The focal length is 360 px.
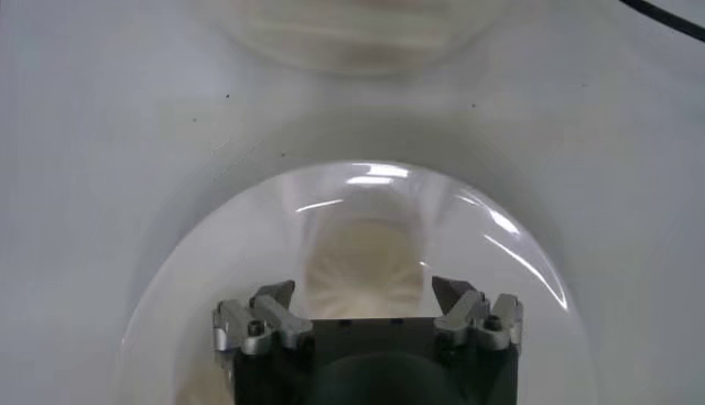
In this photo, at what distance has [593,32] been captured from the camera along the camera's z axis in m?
0.299

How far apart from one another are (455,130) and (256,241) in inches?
6.77

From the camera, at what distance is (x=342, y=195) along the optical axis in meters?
0.254

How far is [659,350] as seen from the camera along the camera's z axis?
0.279 m

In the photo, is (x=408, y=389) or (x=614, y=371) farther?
(x=614, y=371)

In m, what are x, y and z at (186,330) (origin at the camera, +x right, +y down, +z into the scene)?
(-0.112, 0.081, 0.240)

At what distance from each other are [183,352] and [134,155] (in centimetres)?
14.4

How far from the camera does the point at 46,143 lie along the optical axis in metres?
0.259

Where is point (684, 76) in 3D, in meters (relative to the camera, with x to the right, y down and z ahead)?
(0.276, -0.111, 0.301)

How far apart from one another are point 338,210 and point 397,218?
0.138 ft

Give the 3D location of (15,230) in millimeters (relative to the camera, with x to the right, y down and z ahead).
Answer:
(-238, 15, 252)

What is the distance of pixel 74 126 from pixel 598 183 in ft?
1.320

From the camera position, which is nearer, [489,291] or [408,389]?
[408,389]

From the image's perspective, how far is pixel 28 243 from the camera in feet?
0.826

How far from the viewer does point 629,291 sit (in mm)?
282

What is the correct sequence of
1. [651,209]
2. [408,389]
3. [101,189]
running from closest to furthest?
1. [408,389]
2. [101,189]
3. [651,209]

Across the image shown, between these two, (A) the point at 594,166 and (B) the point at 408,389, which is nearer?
(B) the point at 408,389

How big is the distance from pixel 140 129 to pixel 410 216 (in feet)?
0.681

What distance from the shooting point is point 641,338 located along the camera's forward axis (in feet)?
0.916

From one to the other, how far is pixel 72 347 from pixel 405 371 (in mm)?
247

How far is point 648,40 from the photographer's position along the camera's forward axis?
30.2cm

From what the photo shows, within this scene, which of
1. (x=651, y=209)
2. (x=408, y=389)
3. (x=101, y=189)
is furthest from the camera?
(x=651, y=209)

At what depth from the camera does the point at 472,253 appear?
261 millimetres
